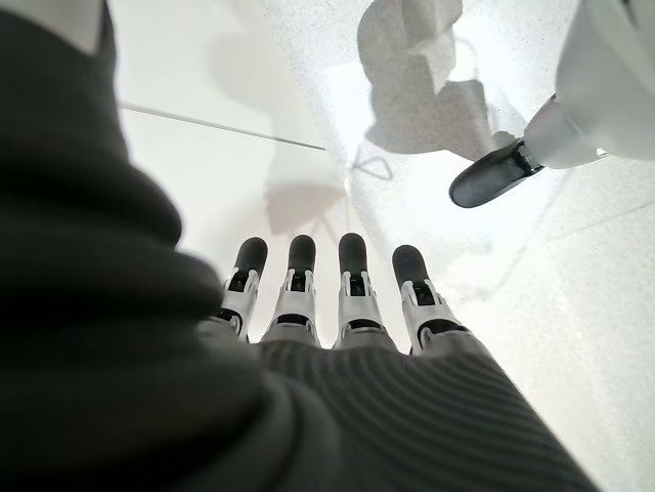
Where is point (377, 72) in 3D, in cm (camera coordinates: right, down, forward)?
(13.0, -29.9, 51.4)

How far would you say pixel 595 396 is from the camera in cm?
51.3

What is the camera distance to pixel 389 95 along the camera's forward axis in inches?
20.36

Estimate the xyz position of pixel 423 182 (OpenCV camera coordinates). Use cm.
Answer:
(21.5, -11.5, 53.1)

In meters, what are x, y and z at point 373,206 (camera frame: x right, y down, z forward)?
(0.136, -0.079, 0.569)

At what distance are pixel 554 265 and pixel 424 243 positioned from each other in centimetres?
20.2

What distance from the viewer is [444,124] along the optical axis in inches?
19.71

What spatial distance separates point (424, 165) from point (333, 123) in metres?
0.179

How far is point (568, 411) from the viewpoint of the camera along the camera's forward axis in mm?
535

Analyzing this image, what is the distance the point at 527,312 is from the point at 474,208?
0.202 metres

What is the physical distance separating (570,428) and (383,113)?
2.172 feet

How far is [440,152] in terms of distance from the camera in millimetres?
512

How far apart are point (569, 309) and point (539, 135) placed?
34.0 cm

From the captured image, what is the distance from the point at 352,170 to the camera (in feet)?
1.859

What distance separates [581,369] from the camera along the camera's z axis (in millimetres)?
512

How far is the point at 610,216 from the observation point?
0.452 meters

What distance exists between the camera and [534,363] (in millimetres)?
537

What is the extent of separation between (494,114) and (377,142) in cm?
18.2
